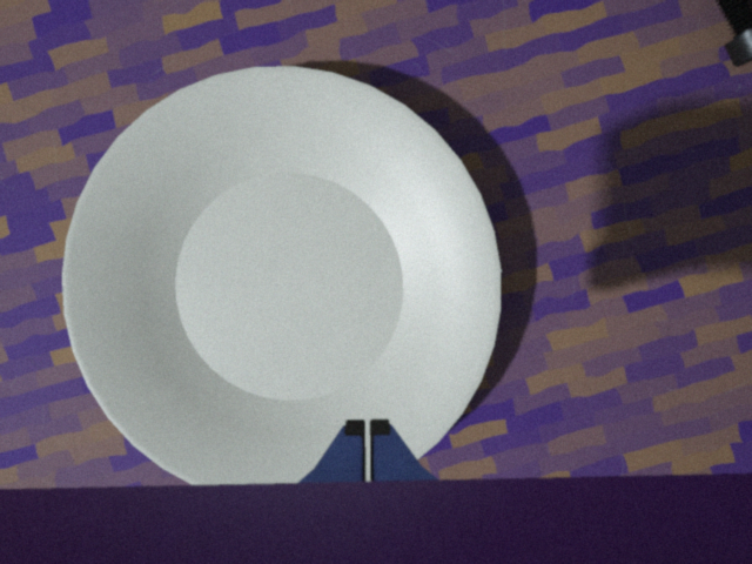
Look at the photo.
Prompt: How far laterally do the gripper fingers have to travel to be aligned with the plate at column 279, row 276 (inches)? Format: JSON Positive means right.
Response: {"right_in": -1.6}

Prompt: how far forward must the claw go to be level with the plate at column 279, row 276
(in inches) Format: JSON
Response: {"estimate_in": 4.3}

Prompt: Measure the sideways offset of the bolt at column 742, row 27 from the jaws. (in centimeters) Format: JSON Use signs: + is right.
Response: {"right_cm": 15.7}

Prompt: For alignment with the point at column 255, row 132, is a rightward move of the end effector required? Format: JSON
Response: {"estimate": false}

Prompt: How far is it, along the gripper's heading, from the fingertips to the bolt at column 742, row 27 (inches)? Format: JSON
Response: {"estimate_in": 3.7}

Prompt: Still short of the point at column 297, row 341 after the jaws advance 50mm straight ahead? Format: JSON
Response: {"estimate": true}

